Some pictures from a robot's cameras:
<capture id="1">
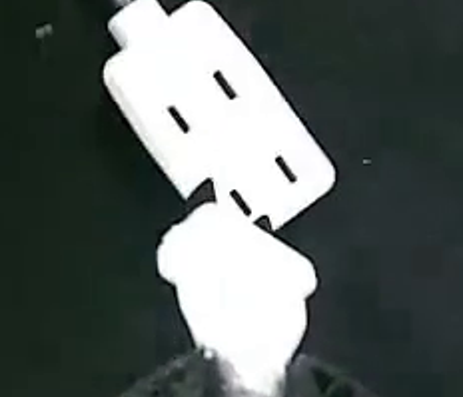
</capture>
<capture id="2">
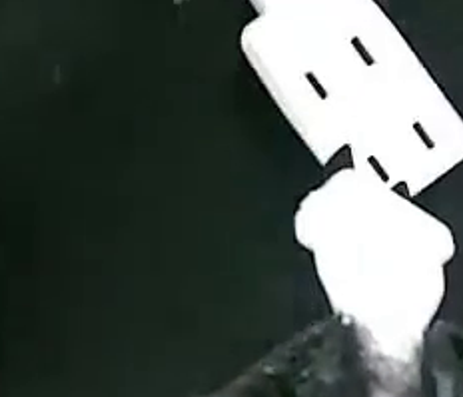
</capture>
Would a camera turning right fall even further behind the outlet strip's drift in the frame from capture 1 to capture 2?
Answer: no
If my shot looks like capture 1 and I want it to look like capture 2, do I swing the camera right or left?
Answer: left
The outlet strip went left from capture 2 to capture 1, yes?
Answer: yes
